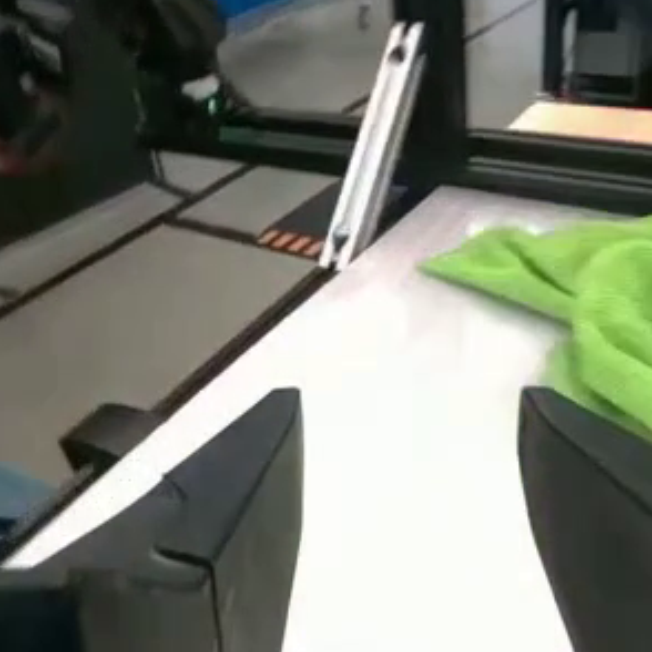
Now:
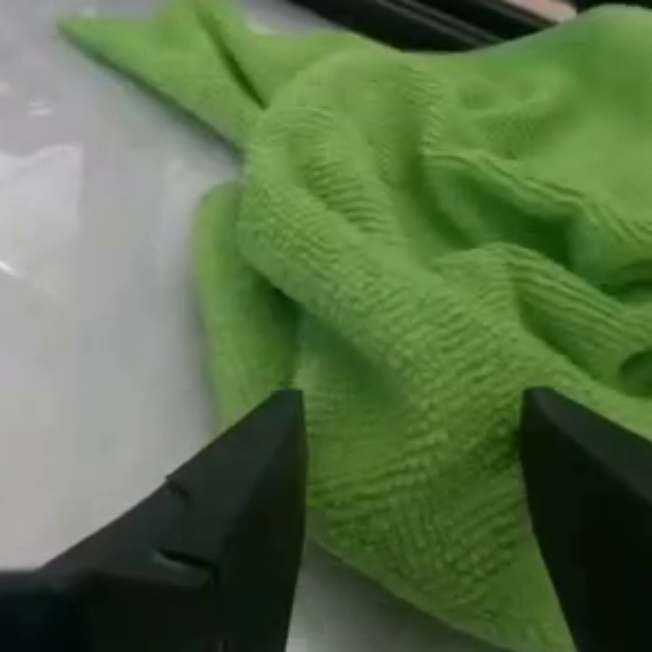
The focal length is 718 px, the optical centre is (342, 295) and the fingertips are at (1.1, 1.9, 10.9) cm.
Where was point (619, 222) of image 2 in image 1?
out of view
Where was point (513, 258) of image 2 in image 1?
out of view
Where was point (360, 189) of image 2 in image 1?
[639, 335]
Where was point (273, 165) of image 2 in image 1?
[591, 333]
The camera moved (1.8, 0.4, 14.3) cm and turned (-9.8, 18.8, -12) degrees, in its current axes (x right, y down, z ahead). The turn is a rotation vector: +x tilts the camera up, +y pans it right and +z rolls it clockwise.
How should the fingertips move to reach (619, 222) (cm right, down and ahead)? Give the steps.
Match in image 1: out of view, so can't triangulate
Depth by eye ≈ 14.4 cm
Right of the camera = (x - centre x) * depth / focal length = (619 - 342) * 14.4 / 718 = 5.6 cm
Down from the camera = (y - centre y) * depth / focal length = (222 - 295) * 14.4 / 718 = -1.5 cm
From the fingertips = (right, down, depth) - fingertips = (5.6, -1.5, 14.4) - (1.1, 1.9, 10.9) = (4.5, -3.4, 3.5) cm
Would the fingertips close on that exact spot? no
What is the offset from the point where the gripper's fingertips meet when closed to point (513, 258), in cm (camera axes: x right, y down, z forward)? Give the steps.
Match in image 1: out of view, so can't triangulate
Depth by eye ≈ 13.4 cm
Right of the camera = (x - centre x) * depth / focal length = (513 - 342) * 13.4 / 718 = 3.2 cm
Down from the camera = (y - centre y) * depth / focal length = (258 - 295) * 13.4 / 718 = -0.7 cm
From the fingertips = (right, down, depth) - fingertips = (3.2, -0.7, 13.4) - (1.1, 1.9, 10.9) = (2.1, -2.6, 2.5) cm
Would the fingertips close on that exact spot? no
